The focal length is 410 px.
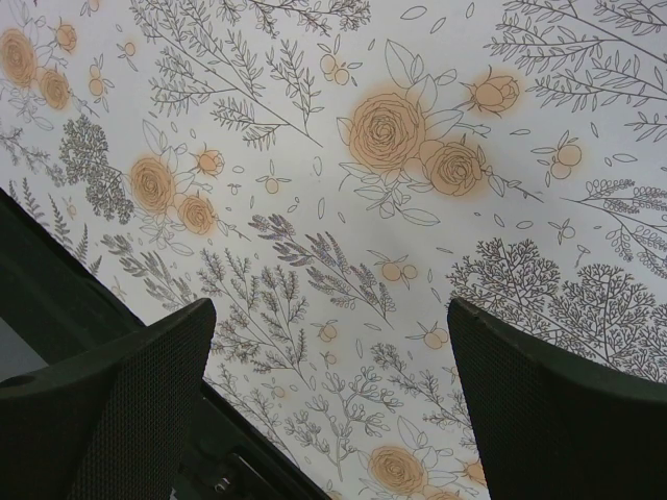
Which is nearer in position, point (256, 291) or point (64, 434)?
point (64, 434)

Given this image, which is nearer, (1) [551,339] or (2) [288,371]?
(1) [551,339]

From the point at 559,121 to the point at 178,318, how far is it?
18.2 centimetres

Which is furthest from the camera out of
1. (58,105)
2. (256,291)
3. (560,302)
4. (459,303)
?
(58,105)

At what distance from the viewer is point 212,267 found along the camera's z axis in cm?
28.8

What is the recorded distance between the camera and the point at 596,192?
7.41 inches

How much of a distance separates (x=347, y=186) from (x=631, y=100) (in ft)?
0.449

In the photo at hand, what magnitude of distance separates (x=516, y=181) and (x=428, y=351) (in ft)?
0.355

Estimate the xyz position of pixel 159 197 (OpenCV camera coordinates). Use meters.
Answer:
(-0.123, -0.040, 0.288)

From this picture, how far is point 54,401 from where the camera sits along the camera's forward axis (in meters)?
0.065

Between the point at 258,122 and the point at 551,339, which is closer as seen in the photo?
the point at 551,339

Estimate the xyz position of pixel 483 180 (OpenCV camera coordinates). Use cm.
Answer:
(7.5, -3.7, 20.5)

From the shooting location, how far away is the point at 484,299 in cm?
22.2

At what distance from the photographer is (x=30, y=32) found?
0.957 ft

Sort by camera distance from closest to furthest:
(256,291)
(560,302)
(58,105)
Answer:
(560,302)
(256,291)
(58,105)

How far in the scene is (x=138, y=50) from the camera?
26.1cm

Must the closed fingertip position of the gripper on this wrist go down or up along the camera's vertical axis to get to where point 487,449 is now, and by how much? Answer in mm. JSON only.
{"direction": "down", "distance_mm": 34}

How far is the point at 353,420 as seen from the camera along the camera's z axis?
10.96 inches

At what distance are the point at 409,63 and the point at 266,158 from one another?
0.322 feet

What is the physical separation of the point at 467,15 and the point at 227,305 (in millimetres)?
227

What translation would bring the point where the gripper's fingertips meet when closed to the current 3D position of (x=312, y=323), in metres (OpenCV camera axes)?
(-0.013, 0.026, 0.120)

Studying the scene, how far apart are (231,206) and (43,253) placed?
0.214 metres

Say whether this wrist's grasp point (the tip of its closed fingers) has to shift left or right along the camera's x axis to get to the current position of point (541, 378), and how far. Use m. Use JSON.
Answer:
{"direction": "right", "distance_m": 0.043}

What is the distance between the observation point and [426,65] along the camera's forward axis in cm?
20.1

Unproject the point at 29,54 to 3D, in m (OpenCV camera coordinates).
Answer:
(-0.224, -0.147, 0.298)

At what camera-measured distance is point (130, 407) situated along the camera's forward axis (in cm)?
8.9

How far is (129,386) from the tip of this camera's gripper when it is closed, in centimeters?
7.5
